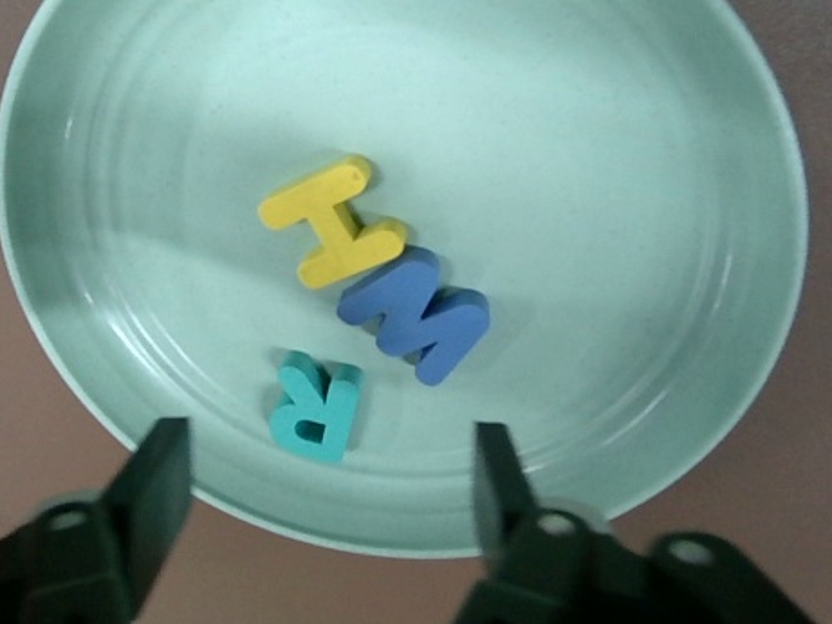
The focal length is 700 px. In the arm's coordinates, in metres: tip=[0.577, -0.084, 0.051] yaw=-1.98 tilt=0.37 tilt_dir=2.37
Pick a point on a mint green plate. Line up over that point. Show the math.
Mint green plate: pixel (428, 8)
Going straight down, the gripper lands at: (363, 344)
Error right in the picture ≈ 0.019 m
Error up in the picture ≈ 0.100 m
Picture right, in the arm's axes = (cos(yaw), sin(yaw)) = (cos(-1.98), sin(-1.98)) = (-0.398, -0.917)
Picture up, in the arm's axes = (-sin(yaw), cos(yaw)) = (0.917, -0.398)
Move = error right × picture right + error up × picture up = 0.019 × (-0.398, -0.917) + 0.100 × (0.917, -0.398) = (0.084, -0.057) m
Target = tip + move = (0.577, -0.084) + (0.084, -0.057) = (0.661, -0.141) m
Length of the move = √(0.084² + (-0.057)²) = 0.102 m
Lined up already (within 0.02 m)? 0.102 ≥ 0.02, so no
